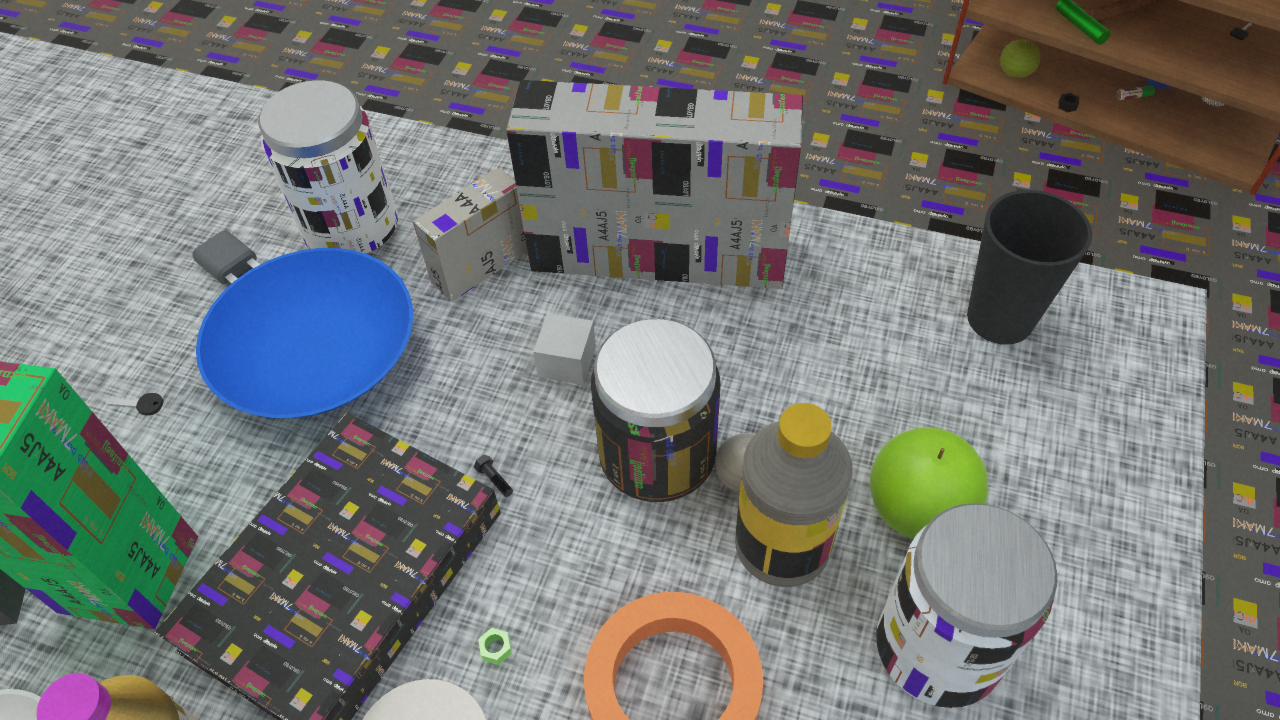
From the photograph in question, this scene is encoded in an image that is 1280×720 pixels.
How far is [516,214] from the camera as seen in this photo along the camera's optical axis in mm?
839

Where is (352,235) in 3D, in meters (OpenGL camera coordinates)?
(-0.241, 0.105, -0.854)

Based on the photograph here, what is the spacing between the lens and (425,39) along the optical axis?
82.33 inches

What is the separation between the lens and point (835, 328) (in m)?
0.822

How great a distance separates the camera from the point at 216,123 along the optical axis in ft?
3.251

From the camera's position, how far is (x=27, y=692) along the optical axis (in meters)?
0.640

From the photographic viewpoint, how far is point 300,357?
815 millimetres

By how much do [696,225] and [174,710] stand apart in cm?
48.5

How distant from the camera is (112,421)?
0.789 m

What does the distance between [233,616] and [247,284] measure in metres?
0.288

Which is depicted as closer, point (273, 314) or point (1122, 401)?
point (1122, 401)

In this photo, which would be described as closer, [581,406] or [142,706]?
[142,706]

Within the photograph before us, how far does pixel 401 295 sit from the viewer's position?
2.665ft

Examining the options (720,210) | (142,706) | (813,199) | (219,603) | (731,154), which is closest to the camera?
(142,706)

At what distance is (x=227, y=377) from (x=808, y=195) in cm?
122.4

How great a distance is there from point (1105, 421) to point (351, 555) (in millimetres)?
554

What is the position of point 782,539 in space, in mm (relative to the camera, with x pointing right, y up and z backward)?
(89, -112, -636)
